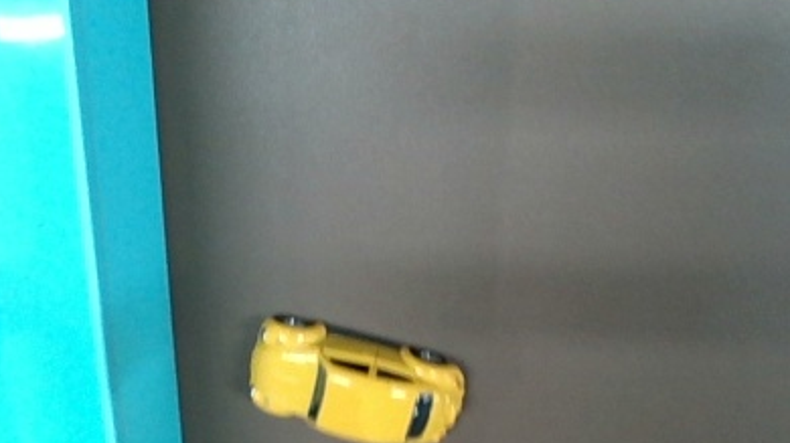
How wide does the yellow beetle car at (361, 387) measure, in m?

around 0.05 m

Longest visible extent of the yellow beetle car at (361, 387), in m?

around 0.11 m

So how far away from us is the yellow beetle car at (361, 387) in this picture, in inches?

around 15 in

